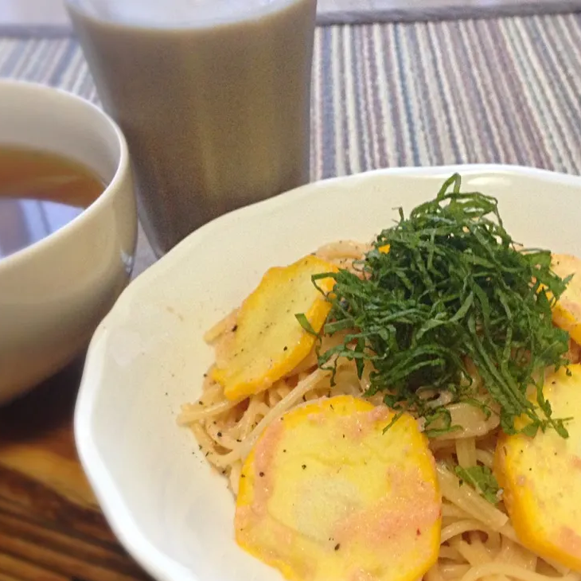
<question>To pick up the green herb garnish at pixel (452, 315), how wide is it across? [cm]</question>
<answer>7.3cm.</answer>
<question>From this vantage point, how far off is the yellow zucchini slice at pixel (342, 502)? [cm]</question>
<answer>29.9cm.</answer>
